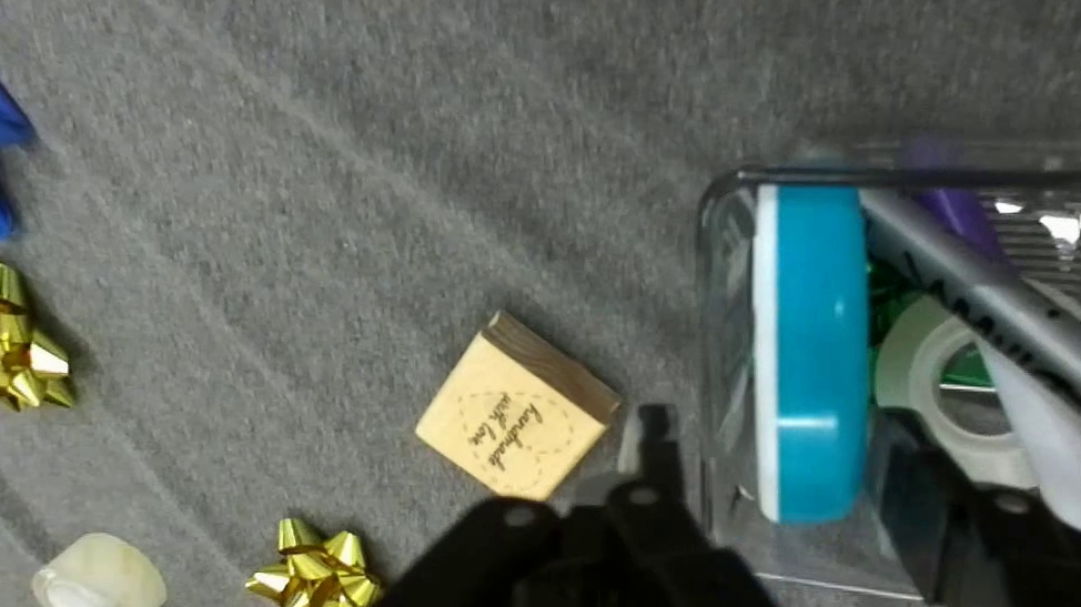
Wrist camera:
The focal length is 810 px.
Input: i need the depth for the wooden block located at (519, 411)
(Unit: cm) Roughly is fine. Don't use digits.
Output: Twenty-seven centimetres.
Input: gripper aperture needed for the wooden block located at (519, 411) in cm? Roughly is fine. Don't use digits.
Output: Five centimetres.
